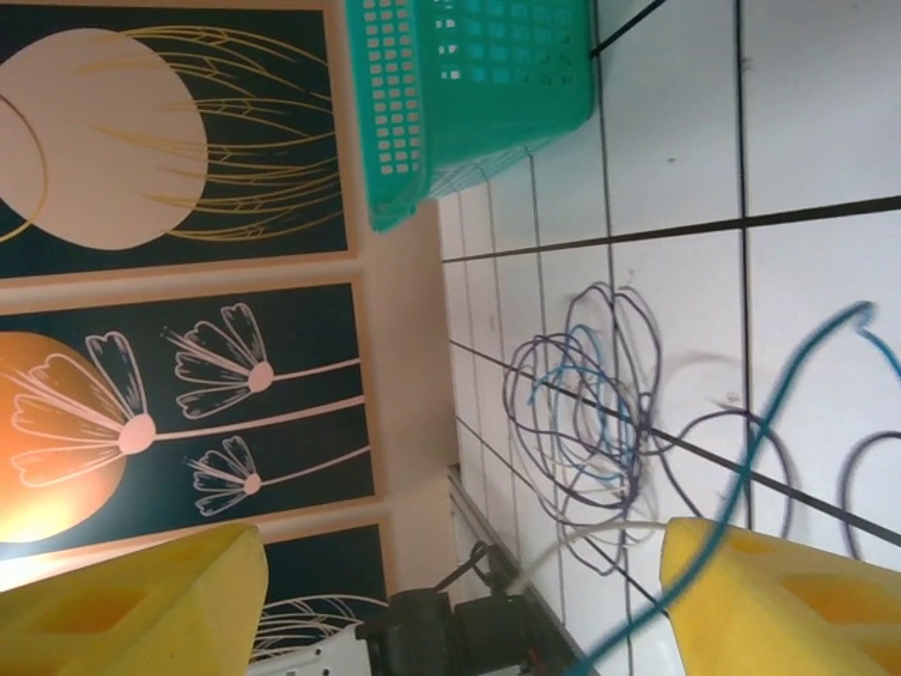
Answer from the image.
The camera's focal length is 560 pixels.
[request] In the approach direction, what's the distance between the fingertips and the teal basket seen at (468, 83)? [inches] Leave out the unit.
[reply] 8.7
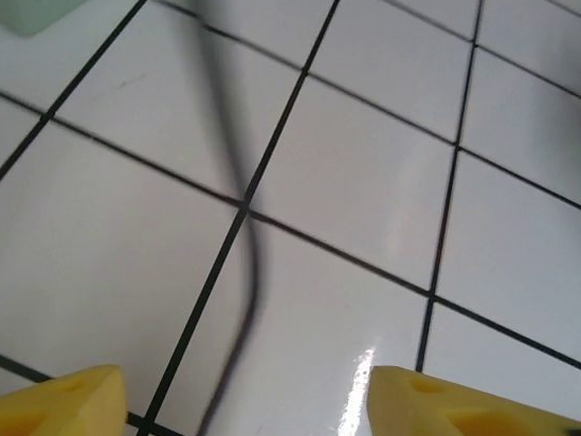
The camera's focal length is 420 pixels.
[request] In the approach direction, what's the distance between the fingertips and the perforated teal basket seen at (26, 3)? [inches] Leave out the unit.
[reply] 5.7
